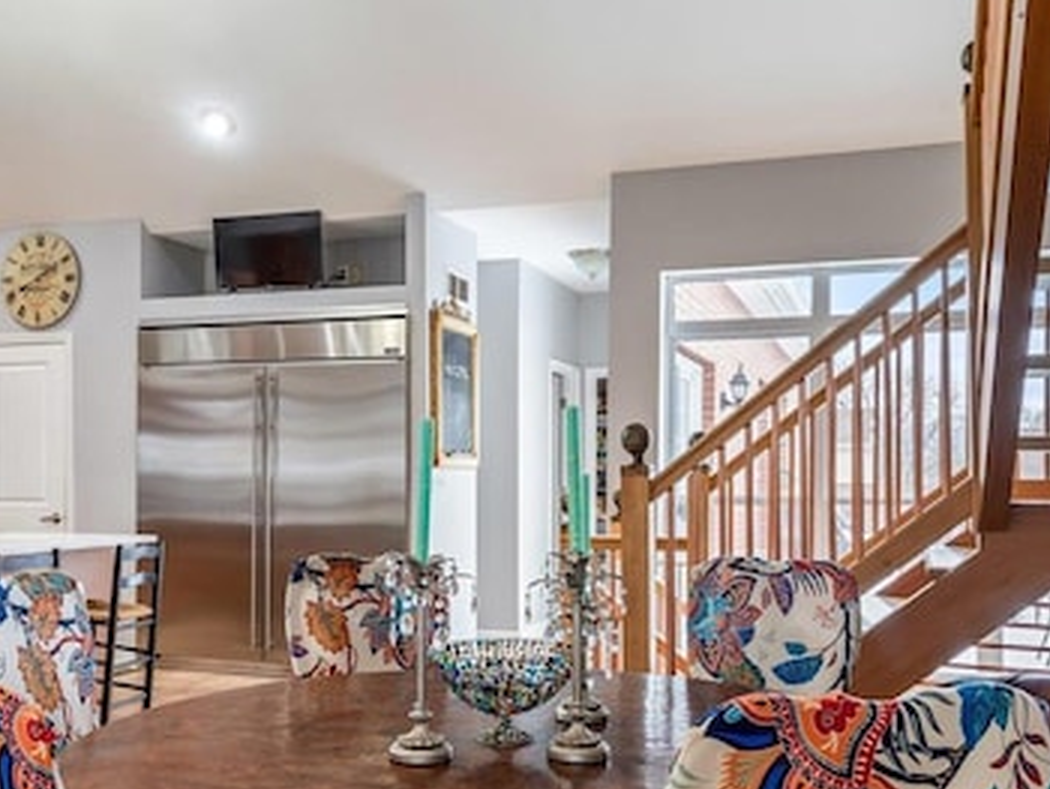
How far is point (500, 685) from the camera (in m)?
1.74
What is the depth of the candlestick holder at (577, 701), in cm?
177.6
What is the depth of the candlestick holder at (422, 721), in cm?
180.4
